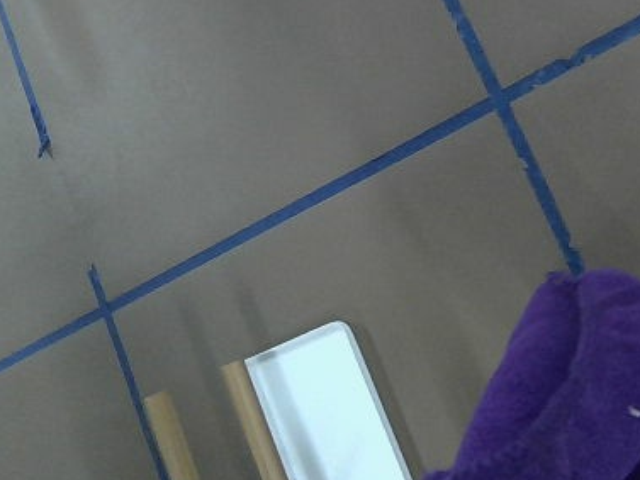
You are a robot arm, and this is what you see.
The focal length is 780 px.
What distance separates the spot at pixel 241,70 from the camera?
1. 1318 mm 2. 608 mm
2

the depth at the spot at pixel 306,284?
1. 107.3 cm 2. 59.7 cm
2

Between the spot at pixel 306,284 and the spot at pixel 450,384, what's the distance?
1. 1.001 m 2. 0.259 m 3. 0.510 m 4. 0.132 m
4

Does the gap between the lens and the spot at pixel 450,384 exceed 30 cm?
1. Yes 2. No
1

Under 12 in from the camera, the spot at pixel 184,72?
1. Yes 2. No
2

